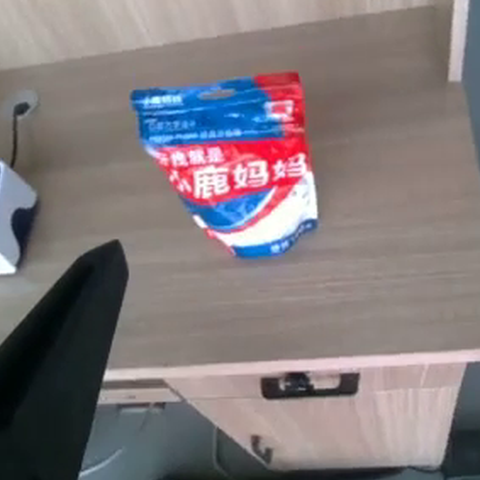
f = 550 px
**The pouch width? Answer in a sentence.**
My estimate is 130 millimeters.

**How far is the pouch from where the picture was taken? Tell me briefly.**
487 millimeters from the camera.

